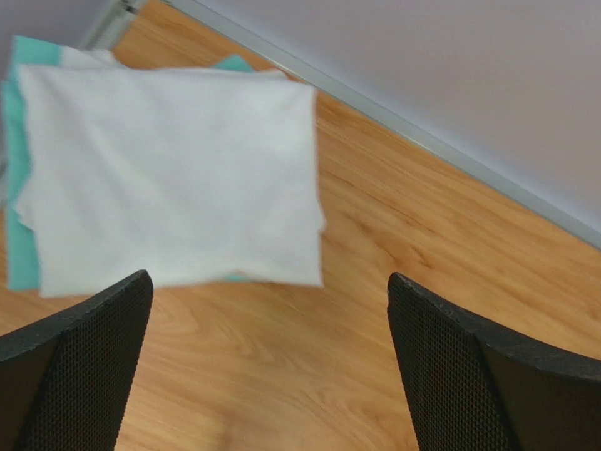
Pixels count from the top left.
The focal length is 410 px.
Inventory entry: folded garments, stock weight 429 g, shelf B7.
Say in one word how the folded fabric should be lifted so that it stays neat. Gently
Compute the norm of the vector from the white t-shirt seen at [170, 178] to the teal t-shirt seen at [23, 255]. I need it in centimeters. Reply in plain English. Somewhere around 14.1cm.
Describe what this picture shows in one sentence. Folded white fabric lies on top of teal fabric on a wooden surface, with two black gripper fingers at the bottom of the view.
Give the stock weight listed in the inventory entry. 429 g
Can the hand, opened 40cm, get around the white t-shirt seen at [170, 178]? yep
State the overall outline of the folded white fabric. Roughly rectangular
